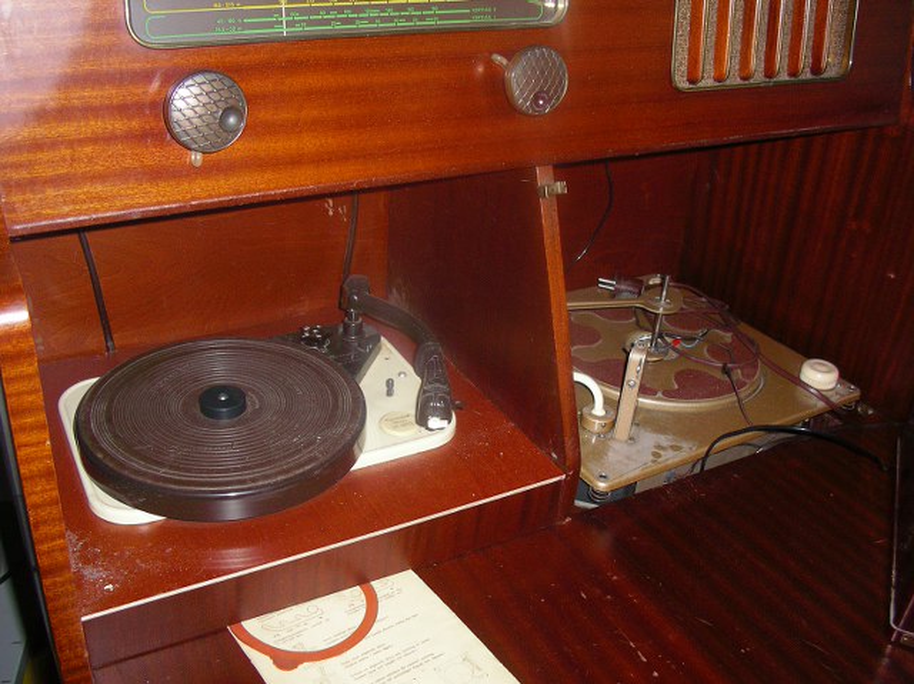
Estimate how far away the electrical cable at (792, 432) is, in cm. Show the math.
Edges: (698, 461), (882, 460)
Physical size ≈ 18.5 cm
Size in the image = √((882 - 698)² + (461 - 460)²) = 184 px
Focal length ≈ 980 px
Depth = focal length · physical size / size in the image = 980 · 18.5 / 184 = 98.5 cm
